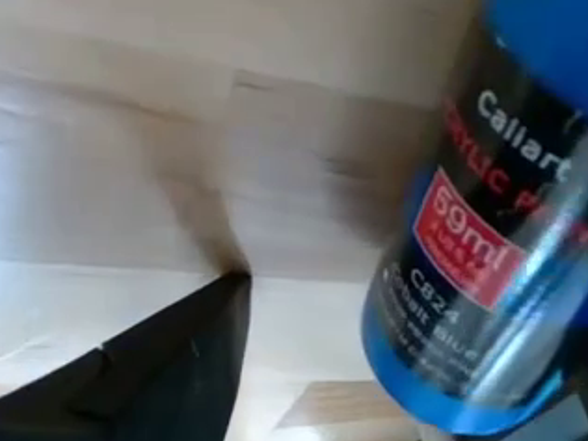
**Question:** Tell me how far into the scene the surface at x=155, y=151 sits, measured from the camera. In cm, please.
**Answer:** approximately 8.0 cm

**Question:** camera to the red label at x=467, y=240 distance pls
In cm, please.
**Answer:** approximately 7.2 cm

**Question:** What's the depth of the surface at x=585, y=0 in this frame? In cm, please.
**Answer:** approximately 5.1 cm

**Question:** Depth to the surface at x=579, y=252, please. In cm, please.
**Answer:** approximately 6.5 cm

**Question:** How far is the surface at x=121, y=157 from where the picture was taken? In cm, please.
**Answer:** approximately 8.0 cm

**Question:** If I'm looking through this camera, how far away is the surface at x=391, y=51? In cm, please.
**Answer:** approximately 7.2 cm

